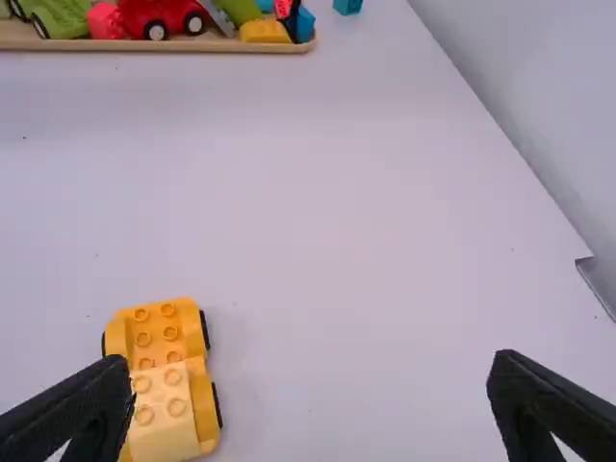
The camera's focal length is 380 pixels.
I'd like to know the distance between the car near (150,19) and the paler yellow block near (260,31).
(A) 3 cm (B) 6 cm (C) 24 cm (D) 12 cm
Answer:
(D)
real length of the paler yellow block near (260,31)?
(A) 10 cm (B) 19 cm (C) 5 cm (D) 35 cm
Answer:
(C)
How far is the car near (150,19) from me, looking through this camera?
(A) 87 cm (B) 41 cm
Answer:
(B)
